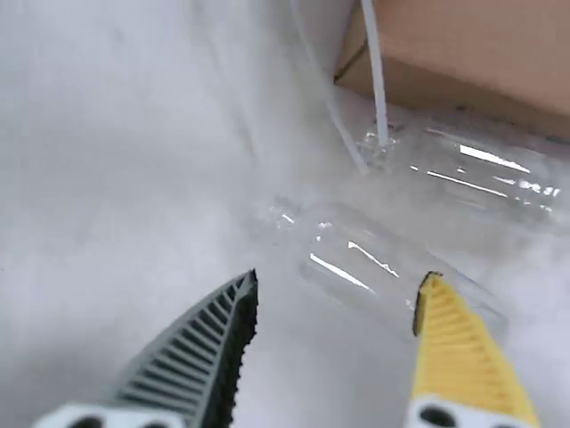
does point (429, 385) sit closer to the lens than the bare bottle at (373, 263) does yes
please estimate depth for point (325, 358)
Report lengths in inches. Maybe 7.7 inches.
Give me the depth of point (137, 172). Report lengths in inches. It's about 7.1 inches away.
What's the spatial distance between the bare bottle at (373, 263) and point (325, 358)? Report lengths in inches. My estimate is 2.0 inches.
